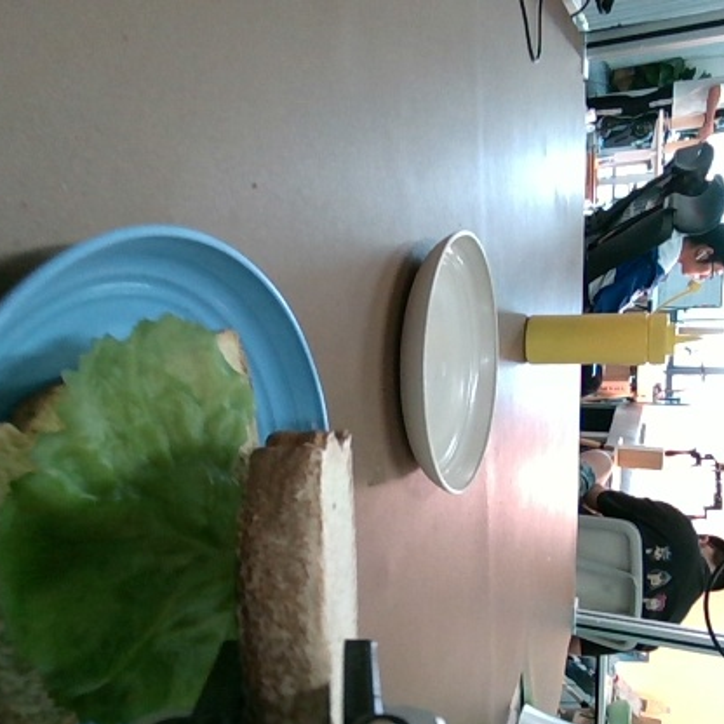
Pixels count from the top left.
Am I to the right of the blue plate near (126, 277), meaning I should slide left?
Yep
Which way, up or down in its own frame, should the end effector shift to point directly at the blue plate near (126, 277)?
You'd move up.
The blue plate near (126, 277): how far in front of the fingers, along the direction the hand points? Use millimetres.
Estimated 64 millimetres.
